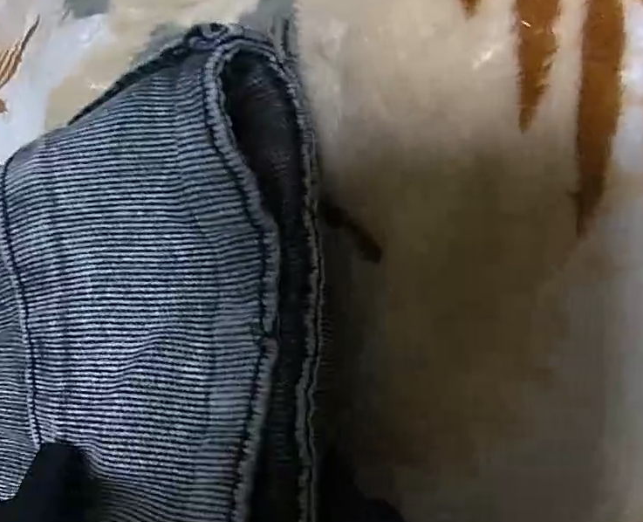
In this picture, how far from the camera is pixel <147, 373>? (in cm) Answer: 9.4 cm
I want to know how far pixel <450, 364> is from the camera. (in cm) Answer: 9.0 cm
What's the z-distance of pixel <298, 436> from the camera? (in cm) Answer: 8.9 cm
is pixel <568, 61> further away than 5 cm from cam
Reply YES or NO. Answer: YES
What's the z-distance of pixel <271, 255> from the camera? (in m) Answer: 0.091 m
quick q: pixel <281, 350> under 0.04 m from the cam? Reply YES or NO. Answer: NO
